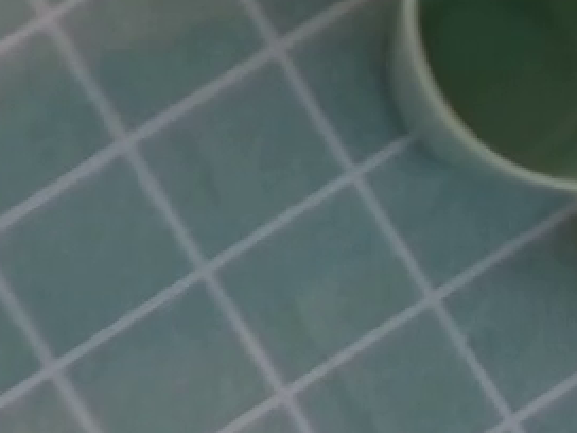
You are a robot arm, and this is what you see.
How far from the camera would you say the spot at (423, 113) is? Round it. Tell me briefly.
Estimated at 31cm.

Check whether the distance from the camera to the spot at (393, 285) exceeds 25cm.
Yes

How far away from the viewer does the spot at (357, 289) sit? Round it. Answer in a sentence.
It's 35cm away.

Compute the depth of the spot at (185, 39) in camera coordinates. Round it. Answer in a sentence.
I'd estimate 35cm.

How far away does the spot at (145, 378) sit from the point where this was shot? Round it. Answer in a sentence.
I'd say 34cm.

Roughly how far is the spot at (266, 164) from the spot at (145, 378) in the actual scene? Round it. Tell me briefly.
7cm

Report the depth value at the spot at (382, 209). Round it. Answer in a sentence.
I'd say 35cm.

